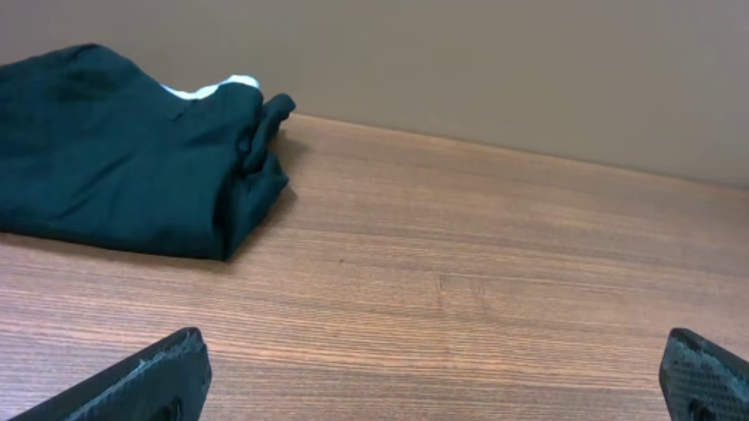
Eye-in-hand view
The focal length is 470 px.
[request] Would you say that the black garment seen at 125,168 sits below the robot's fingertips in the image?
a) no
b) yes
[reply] a
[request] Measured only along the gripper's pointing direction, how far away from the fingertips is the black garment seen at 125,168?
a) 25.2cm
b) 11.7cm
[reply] a
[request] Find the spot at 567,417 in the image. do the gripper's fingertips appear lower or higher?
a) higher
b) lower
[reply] a
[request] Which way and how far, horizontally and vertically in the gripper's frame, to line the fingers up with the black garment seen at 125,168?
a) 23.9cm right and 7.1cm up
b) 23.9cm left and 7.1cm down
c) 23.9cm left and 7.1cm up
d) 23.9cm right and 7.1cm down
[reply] b
